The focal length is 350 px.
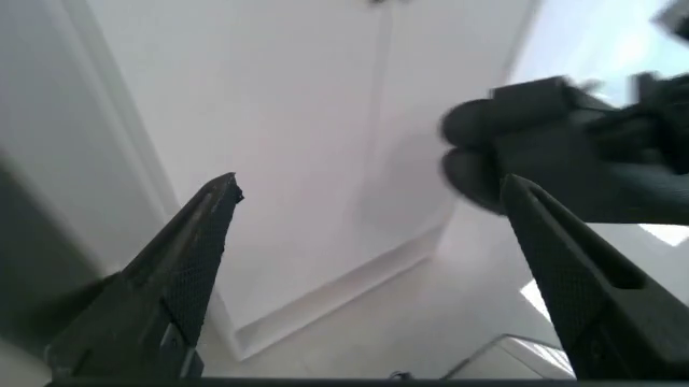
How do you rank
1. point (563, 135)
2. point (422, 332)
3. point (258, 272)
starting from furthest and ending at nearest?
point (422, 332)
point (258, 272)
point (563, 135)

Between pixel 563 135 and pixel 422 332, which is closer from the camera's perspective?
pixel 563 135

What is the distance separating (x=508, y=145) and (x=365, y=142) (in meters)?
0.165

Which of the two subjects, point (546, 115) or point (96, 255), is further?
point (96, 255)

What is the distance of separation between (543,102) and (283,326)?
0.601 metres

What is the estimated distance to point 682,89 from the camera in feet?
0.970

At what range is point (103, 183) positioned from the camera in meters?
0.546

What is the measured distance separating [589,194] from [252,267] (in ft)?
1.329

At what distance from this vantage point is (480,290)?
2.627 feet

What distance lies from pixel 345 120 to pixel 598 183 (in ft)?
0.846

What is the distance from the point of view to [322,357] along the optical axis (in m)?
0.687

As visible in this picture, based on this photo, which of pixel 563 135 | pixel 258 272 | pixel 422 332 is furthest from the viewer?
pixel 422 332

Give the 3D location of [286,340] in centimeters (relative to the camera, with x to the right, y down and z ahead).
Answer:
(-11.2, 28.1, 69.6)

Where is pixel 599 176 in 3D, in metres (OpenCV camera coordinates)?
(0.233, -0.020, 0.317)

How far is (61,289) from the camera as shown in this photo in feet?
1.659

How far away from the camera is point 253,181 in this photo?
0.384 metres

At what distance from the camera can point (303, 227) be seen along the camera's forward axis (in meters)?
0.486

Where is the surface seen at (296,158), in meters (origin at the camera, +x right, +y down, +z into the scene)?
(-0.053, -0.045, 0.395)

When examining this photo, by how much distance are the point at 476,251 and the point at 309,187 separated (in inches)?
23.45

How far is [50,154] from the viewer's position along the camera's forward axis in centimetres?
48.1

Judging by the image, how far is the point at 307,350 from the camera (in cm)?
69.1

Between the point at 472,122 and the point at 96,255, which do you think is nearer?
the point at 472,122
